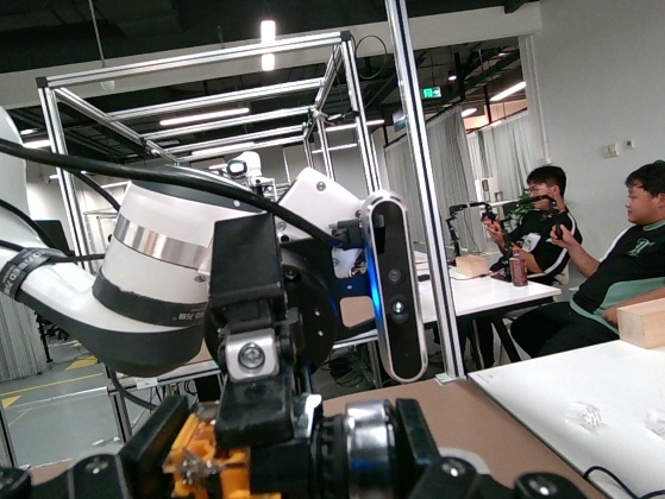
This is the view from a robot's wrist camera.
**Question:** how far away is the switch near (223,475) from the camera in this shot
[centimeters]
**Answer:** 11.9

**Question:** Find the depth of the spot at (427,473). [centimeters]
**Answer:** 11.0

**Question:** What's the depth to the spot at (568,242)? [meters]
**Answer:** 2.366

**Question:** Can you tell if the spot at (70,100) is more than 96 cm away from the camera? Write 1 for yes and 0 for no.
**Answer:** 1

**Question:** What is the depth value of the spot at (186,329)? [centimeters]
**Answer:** 31.1

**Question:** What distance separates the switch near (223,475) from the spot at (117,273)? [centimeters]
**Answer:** 21.1

